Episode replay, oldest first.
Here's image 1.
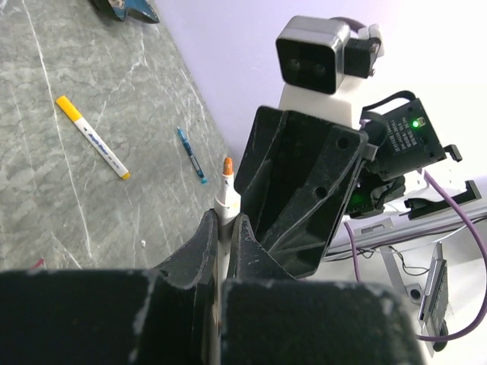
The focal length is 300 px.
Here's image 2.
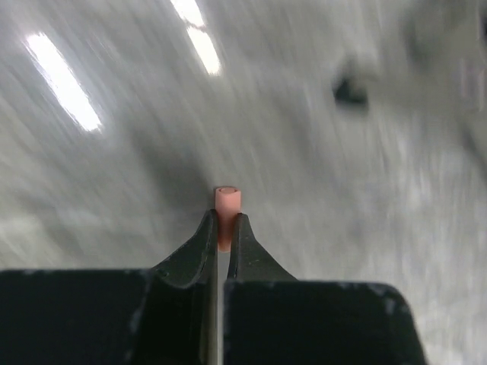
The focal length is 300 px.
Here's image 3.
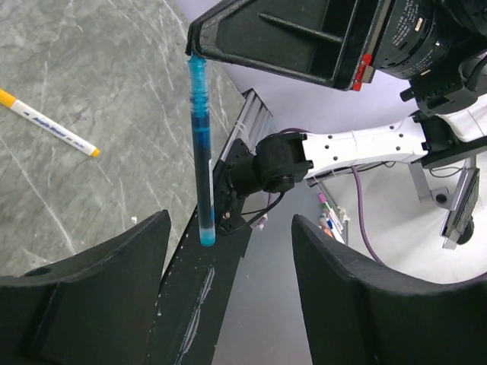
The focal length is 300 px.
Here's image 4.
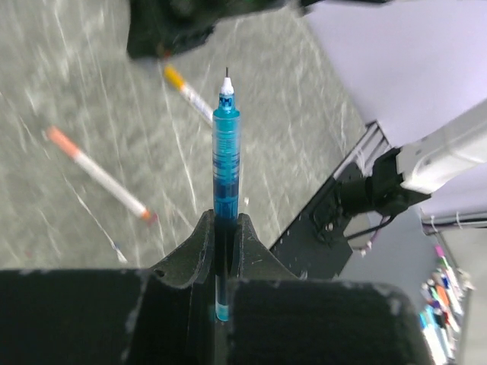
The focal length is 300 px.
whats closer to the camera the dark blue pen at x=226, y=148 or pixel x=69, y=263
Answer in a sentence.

Of the dark blue pen at x=226, y=148 and pixel x=69, y=263, the shallower in depth is the dark blue pen at x=226, y=148.

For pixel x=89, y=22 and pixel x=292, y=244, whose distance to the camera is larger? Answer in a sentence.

Between pixel x=89, y=22 and pixel x=292, y=244, the object deeper in the scene is pixel x=292, y=244.

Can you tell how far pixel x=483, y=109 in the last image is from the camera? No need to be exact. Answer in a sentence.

The camera is separated from pixel x=483, y=109 in the last image by 317 mm.

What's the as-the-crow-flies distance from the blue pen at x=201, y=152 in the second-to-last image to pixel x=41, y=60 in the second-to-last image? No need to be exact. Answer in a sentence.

A string stretched from the blue pen at x=201, y=152 in the second-to-last image to pixel x=41, y=60 in the second-to-last image would measure 305 mm.

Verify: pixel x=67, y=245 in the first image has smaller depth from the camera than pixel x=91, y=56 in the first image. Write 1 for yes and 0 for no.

1

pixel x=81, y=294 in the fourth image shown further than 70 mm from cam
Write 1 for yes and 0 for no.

0

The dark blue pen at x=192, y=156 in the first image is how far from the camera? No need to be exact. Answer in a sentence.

Looking through the camera, the dark blue pen at x=192, y=156 in the first image is about 581 mm away.

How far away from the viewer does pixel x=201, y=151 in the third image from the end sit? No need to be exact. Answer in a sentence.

Pixel x=201, y=151 in the third image from the end appears at a camera distance of 141 mm.

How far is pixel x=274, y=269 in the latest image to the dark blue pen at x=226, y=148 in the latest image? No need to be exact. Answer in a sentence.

The dark blue pen at x=226, y=148 in the latest image lies at a distance from pixel x=274, y=269 in the latest image of about 42 mm.

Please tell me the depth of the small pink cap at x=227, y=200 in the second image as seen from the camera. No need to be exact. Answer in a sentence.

The small pink cap at x=227, y=200 in the second image lies at roughly 140 mm from the camera.

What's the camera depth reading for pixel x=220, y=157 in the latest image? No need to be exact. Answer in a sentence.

The distance from the camera to pixel x=220, y=157 in the latest image is 102 mm.

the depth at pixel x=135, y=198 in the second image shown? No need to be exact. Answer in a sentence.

Along the camera's viewing axis, pixel x=135, y=198 in the second image shown is 142 mm out.

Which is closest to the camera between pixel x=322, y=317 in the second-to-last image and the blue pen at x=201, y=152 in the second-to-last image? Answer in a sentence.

Comparing how far pixel x=322, y=317 in the second-to-last image and the blue pen at x=201, y=152 in the second-to-last image are from the camera, the nearer is pixel x=322, y=317 in the second-to-last image.

